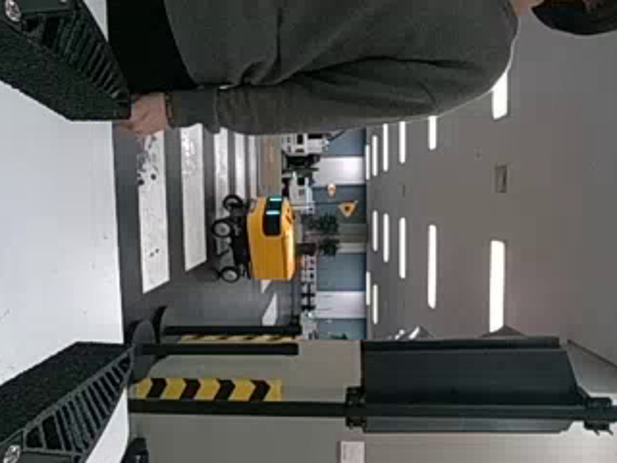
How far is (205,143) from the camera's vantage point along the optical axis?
361.0 centimetres

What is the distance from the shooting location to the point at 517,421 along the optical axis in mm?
1475

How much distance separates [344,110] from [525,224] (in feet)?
10.775

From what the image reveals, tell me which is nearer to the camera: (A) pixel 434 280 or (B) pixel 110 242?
(B) pixel 110 242

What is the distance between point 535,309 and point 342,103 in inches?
128.95

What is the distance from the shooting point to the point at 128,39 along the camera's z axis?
0.661 metres

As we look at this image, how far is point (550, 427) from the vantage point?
1484 mm

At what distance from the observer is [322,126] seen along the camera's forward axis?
0.746 meters

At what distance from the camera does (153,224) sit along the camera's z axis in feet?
8.190

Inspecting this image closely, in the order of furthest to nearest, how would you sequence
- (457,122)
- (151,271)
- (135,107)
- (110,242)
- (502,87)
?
(457,122) > (502,87) > (151,271) > (135,107) > (110,242)

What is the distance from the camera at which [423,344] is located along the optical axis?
5.046 feet

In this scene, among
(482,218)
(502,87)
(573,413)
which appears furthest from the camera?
(482,218)

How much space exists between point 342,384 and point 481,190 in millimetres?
3039

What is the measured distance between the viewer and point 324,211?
9.096 m

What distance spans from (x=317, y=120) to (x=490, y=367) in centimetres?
118.8

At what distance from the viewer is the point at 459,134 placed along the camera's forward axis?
202.60 inches

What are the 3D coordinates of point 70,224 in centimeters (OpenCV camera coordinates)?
(-27.6, -0.8, 46.9)

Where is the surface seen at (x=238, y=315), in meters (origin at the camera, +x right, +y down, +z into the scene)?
(-0.832, 0.986, 4.895)

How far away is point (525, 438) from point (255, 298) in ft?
14.458

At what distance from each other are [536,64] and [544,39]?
18.2 cm

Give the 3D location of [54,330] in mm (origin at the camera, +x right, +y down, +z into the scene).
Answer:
(-275, 108, 438)

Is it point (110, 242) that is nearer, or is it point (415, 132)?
point (110, 242)

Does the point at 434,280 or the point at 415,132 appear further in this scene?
the point at 415,132
